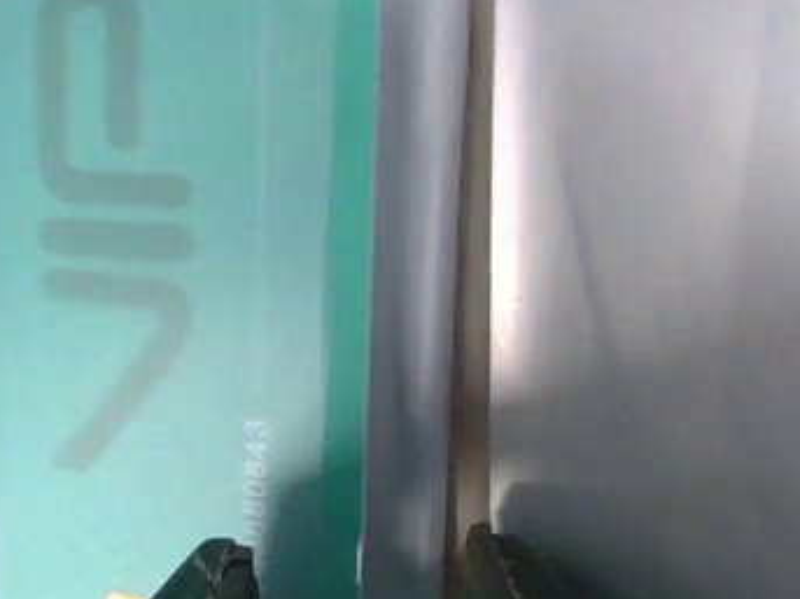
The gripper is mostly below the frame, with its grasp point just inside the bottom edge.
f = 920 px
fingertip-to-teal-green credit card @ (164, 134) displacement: Left: 2.2 cm, up: 4.2 cm and forward: 2.5 cm.
